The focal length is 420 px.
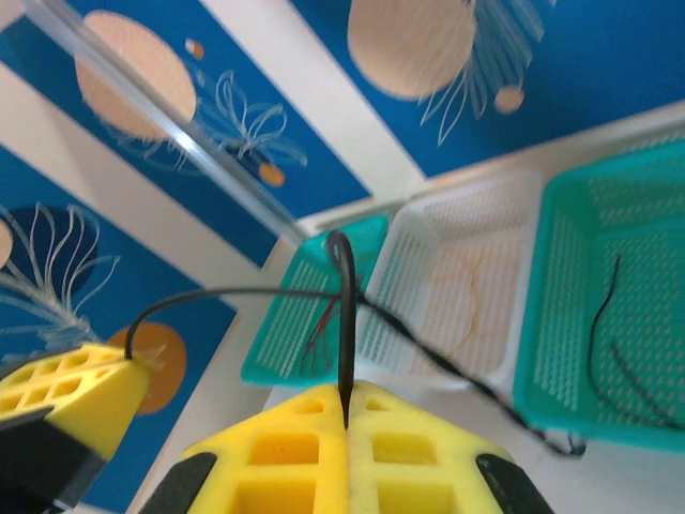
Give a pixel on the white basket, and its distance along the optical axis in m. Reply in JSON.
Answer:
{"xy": [503, 203], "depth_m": 0.674}

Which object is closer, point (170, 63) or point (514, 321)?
point (514, 321)

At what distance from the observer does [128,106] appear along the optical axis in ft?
2.648

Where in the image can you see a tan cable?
(473,291)

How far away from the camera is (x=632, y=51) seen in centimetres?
46.2

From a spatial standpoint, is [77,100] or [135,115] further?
[135,115]

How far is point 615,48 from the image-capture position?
0.465m

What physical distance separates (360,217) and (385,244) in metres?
0.187

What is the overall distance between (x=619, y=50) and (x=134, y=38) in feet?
2.400

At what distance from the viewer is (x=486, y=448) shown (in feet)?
0.215

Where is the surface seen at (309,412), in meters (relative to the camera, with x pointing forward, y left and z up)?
(0.079, 0.006, -0.029)

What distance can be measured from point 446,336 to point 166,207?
58.6cm

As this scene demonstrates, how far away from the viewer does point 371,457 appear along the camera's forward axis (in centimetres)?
6.4

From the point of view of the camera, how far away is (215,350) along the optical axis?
863mm

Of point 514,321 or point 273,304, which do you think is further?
point 273,304

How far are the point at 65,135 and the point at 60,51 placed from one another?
0.499 feet

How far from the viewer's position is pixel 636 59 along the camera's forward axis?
0.467 m

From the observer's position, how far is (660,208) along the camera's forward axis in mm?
532

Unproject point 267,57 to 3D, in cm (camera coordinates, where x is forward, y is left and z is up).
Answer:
(65.4, 11.5, 31.2)
